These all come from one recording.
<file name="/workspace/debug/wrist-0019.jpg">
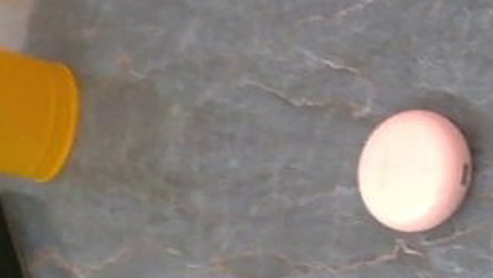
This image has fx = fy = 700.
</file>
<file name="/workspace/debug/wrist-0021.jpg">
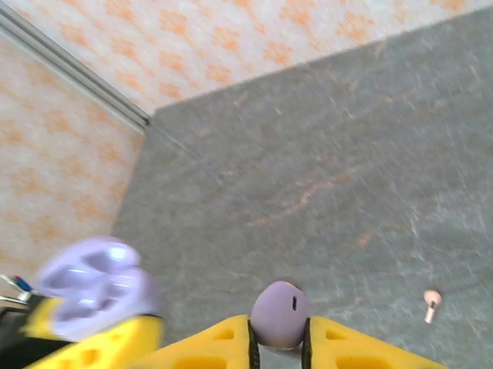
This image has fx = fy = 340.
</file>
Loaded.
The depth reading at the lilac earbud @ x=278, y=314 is 0.085 m.
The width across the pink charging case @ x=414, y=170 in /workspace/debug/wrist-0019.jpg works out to 0.048 m.
